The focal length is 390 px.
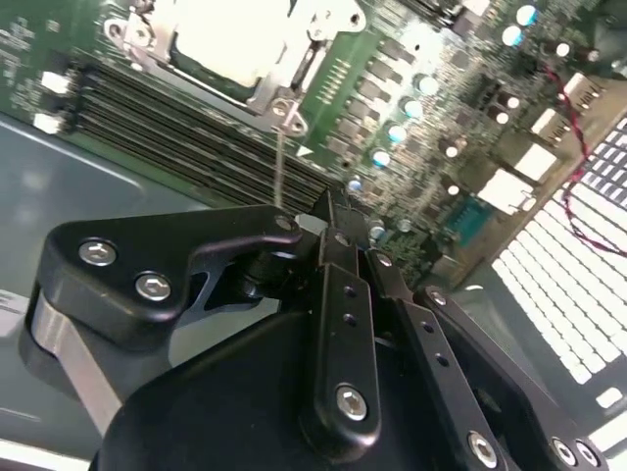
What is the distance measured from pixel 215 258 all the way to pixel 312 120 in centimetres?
12.7

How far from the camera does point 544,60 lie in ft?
0.594

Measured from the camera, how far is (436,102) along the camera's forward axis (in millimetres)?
195

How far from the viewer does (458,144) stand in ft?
0.668

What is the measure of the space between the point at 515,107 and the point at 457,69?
0.035 metres

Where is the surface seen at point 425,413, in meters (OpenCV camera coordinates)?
(0.021, 0.034, 0.072)

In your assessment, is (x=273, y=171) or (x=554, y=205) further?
(x=273, y=171)

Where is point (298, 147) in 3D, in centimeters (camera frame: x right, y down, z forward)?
(-0.7, -4.5, 20.4)

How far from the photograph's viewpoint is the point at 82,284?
0.064 m

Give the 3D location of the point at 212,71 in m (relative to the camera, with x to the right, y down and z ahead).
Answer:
(-0.046, -0.075, 0.179)

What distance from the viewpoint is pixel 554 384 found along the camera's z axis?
144 mm

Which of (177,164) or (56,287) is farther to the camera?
(177,164)

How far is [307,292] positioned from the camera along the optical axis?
0.100 m

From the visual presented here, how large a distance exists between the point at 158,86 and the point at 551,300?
202mm

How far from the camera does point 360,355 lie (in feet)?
0.239

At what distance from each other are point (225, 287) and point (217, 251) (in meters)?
0.020

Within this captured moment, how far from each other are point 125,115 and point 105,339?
157mm

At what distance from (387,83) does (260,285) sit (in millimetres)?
129

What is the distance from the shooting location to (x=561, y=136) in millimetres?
188

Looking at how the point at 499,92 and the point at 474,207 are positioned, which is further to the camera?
the point at 474,207

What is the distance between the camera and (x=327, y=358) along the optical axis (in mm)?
69
